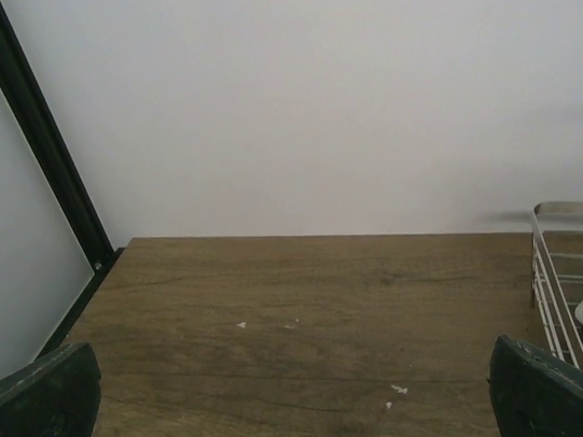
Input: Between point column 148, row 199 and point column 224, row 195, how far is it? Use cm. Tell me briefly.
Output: Best guess: 11.5 cm.
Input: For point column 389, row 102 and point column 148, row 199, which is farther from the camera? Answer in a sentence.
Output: The farther one is point column 148, row 199.
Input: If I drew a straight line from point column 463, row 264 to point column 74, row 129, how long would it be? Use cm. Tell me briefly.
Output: Roughly 52.8 cm.
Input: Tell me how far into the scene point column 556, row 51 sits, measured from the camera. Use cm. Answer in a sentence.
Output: The camera is 42.5 cm from point column 556, row 51.
